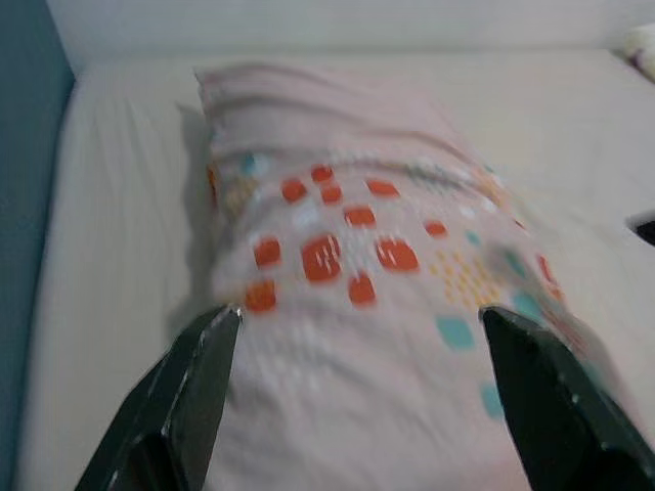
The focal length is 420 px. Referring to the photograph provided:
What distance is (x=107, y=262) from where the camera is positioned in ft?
1.500

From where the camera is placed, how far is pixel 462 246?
36.1 cm

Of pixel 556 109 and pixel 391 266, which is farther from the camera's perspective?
pixel 556 109

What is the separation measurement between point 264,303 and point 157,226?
0.265 m

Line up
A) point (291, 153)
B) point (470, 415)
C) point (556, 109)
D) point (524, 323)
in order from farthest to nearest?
point (556, 109) → point (291, 153) → point (470, 415) → point (524, 323)

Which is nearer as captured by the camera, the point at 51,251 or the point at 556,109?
the point at 51,251

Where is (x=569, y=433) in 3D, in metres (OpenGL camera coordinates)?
(0.042, -0.033, -0.073)

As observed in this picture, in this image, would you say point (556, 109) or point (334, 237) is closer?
point (334, 237)

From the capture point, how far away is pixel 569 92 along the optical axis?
2.753ft

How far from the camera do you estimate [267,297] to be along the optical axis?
11.69 inches

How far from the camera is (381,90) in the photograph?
53.6 centimetres

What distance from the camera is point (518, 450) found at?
0.092m

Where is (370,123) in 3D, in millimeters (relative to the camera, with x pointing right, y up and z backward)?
(46, 140, -481)

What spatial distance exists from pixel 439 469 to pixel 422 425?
0.025 m

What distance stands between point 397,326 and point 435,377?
1.63 inches

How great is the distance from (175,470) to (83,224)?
1.645 ft

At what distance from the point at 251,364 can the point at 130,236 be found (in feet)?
1.002

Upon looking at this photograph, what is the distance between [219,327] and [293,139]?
1.263 feet

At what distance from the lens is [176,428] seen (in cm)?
7.0

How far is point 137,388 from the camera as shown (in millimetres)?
75

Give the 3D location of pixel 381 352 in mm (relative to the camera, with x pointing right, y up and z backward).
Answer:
(33, -72, -278)

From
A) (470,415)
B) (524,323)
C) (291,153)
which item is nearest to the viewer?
(524,323)

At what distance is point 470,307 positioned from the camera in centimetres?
31.5
